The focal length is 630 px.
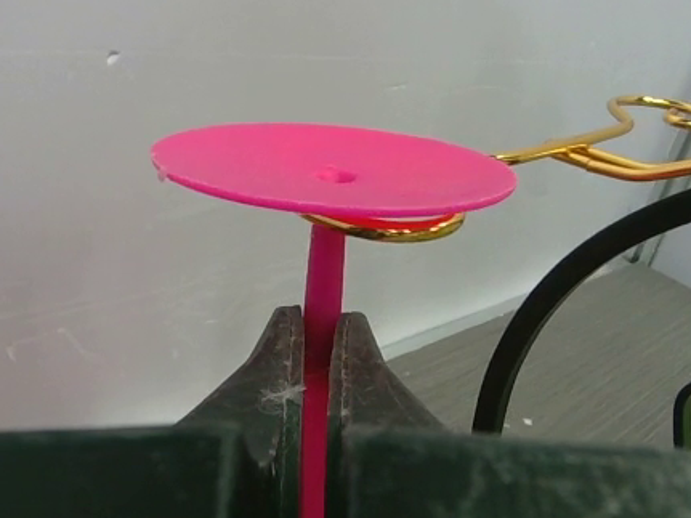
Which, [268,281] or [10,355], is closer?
[10,355]

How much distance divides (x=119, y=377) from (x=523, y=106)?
14.86 inches

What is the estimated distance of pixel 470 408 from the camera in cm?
48.1

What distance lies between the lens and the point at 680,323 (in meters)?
0.668

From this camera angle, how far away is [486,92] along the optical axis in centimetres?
48.3

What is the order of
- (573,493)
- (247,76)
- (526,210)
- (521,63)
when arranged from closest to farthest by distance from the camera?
(573,493) → (247,76) → (521,63) → (526,210)

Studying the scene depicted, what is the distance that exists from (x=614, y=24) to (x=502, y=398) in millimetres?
436

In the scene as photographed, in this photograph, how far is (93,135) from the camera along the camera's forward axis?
0.299 metres

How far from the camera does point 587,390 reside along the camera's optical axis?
1.738 feet

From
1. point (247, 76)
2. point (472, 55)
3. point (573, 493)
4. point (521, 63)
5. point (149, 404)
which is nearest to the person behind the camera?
point (573, 493)

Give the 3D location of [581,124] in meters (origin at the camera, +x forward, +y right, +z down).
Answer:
(0.601, 0.223, -0.128)

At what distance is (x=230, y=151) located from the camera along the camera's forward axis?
0.136 metres

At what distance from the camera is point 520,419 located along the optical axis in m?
0.481

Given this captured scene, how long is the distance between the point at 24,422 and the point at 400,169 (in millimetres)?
310

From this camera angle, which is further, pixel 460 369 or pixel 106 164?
pixel 460 369

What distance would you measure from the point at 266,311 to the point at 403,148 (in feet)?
0.987

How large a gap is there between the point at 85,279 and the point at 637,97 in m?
0.550

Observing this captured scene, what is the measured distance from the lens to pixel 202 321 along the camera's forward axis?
0.402 metres

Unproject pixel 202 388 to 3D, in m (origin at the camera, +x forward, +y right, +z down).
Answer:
(0.431, -0.099, 0.089)

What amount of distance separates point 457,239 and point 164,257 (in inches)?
11.04

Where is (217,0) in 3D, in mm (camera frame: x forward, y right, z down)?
(309, -64, -129)

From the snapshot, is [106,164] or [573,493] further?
[106,164]

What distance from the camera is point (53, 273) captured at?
1.046 ft
